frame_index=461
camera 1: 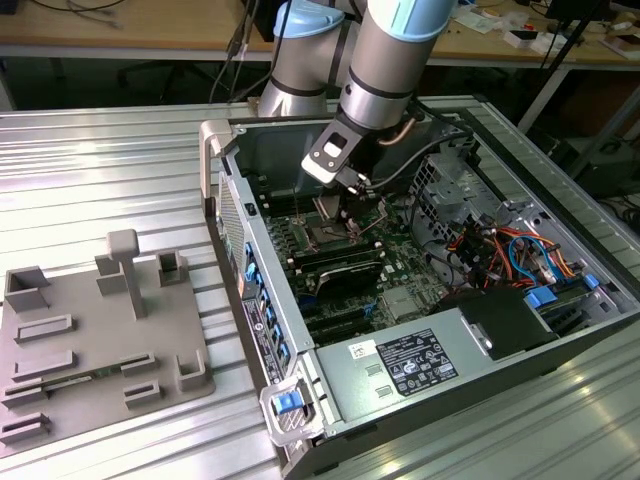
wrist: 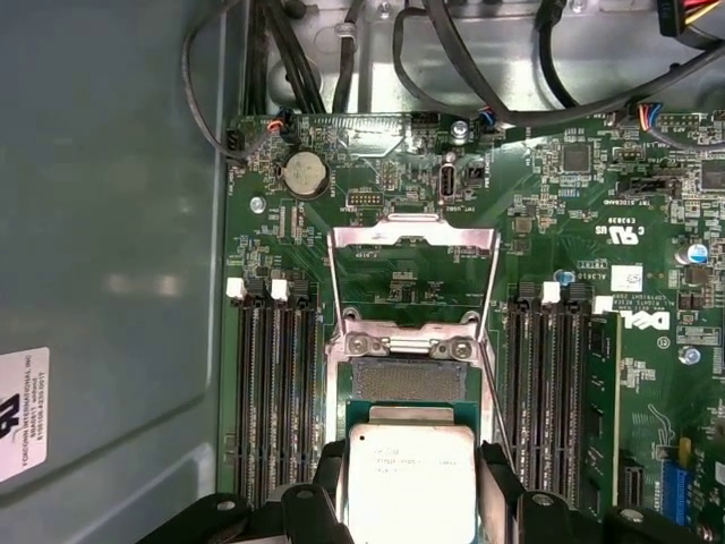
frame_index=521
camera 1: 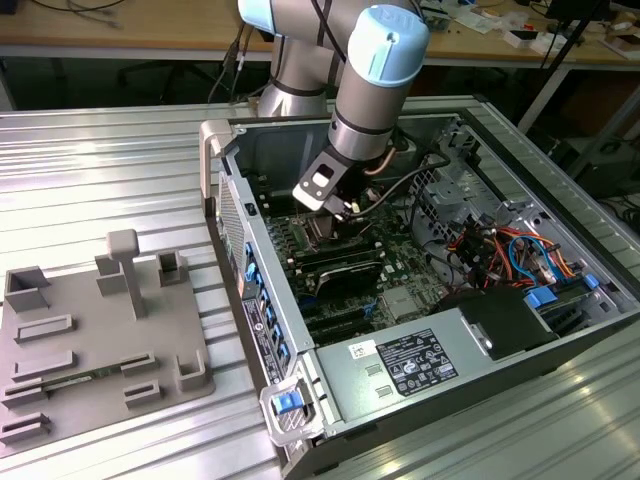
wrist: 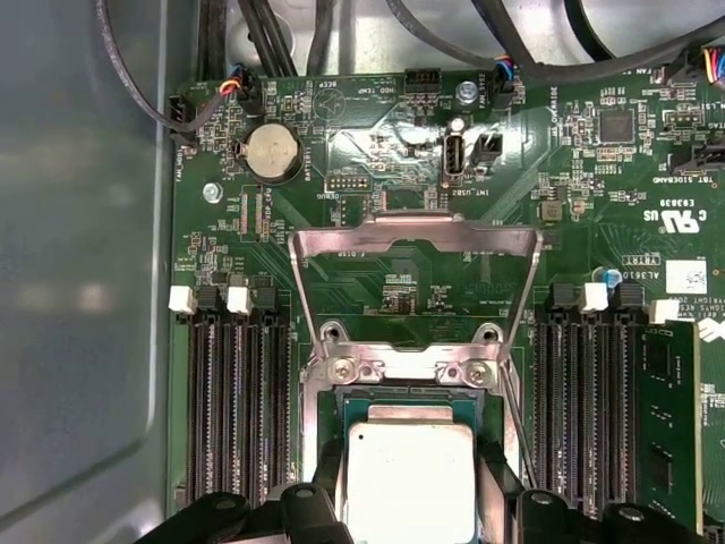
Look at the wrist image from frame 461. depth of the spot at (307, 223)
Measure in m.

0.213m

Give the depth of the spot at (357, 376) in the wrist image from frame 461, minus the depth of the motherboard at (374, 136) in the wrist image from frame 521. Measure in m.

0.039m

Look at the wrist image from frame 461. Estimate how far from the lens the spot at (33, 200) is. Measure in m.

0.110m

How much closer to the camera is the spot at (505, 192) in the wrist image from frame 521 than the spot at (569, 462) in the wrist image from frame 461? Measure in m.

0.035m

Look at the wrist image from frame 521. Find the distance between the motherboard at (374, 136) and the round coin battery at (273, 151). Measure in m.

0.037m

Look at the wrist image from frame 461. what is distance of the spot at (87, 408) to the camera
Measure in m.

0.131m

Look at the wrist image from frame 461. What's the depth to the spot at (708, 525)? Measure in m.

0.170m

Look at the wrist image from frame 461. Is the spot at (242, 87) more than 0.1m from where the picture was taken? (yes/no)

yes

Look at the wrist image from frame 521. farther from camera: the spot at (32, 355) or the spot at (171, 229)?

the spot at (171, 229)

